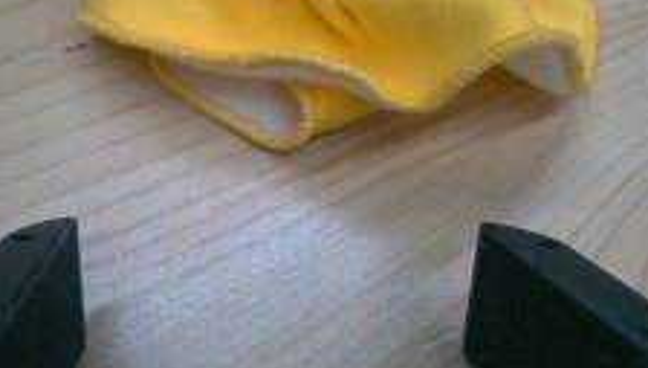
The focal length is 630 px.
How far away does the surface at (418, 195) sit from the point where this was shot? Estimated at 12.6 cm.
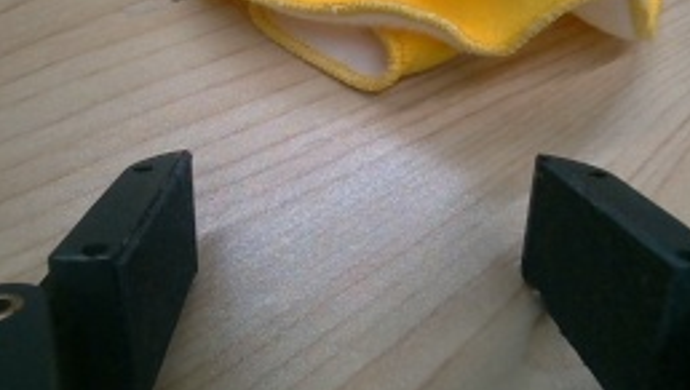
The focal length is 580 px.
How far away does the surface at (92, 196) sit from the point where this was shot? Estimated at 11.1 cm.
